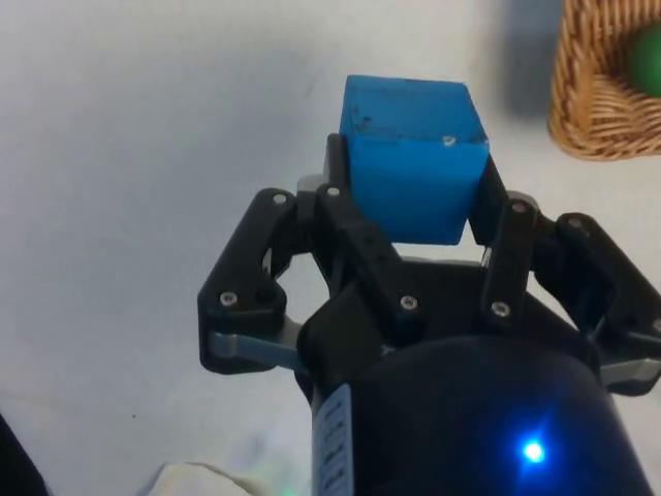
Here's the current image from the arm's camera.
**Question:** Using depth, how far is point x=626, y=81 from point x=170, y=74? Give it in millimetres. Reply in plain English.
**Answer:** Somewhere around 274 mm.

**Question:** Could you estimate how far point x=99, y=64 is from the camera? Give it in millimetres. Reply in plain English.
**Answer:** About 375 mm from the camera.

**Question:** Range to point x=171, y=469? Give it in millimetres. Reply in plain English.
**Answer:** 680 mm or so.

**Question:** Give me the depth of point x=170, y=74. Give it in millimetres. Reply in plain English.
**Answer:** Approximately 382 mm.

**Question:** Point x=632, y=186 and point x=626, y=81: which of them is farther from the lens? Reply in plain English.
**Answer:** Point x=632, y=186 sits farther back.

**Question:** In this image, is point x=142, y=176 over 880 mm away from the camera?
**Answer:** no

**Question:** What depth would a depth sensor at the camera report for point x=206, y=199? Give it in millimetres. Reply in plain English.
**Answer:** The depth is 446 mm.

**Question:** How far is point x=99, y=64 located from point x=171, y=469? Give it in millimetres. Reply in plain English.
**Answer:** ~459 mm

